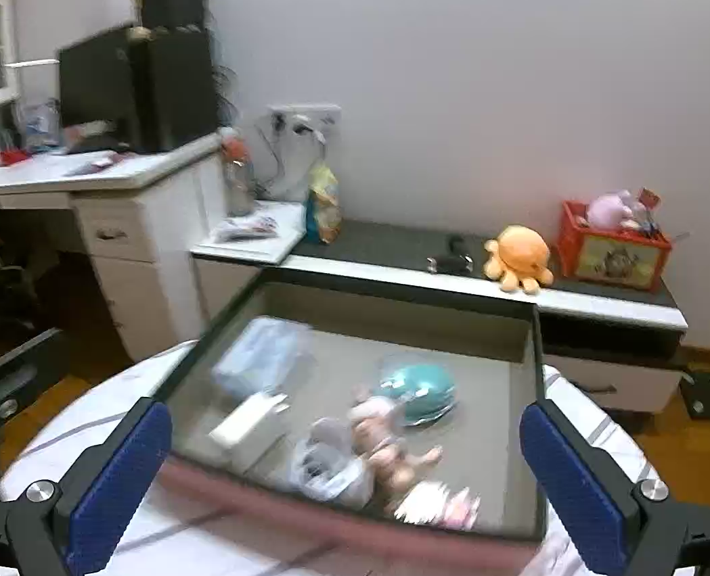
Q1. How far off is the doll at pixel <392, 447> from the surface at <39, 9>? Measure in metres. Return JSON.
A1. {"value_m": 2.370}

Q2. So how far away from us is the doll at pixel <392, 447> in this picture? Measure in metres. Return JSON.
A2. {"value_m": 0.254}

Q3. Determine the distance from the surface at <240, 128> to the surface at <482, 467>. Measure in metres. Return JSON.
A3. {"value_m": 1.358}

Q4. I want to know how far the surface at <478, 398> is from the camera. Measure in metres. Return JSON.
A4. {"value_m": 0.342}

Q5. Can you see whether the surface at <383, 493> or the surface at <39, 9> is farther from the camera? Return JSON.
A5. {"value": "surface at <39, 9>"}

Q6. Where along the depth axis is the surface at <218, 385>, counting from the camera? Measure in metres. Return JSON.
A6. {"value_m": 0.346}

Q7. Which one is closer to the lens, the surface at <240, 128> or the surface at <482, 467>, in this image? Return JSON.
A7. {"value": "surface at <482, 467>"}

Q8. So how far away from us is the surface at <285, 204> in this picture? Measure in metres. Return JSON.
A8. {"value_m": 1.428}

